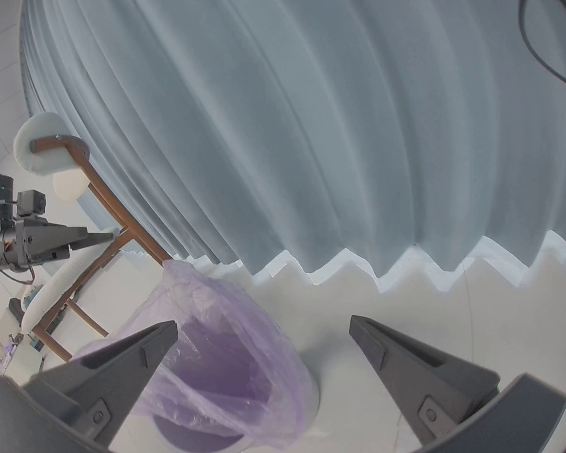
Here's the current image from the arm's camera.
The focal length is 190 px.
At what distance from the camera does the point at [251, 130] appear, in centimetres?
I'd estimate 33.5 cm.

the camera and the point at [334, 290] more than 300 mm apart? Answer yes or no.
Yes.

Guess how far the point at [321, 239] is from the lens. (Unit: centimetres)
I'd estimate 48.5 cm.

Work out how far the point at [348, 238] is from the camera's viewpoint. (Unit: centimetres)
That's 45.6 cm.

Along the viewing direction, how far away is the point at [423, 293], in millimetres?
The camera is 348 mm from the point at [423, 293].

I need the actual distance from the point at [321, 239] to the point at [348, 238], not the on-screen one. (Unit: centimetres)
6.9 cm

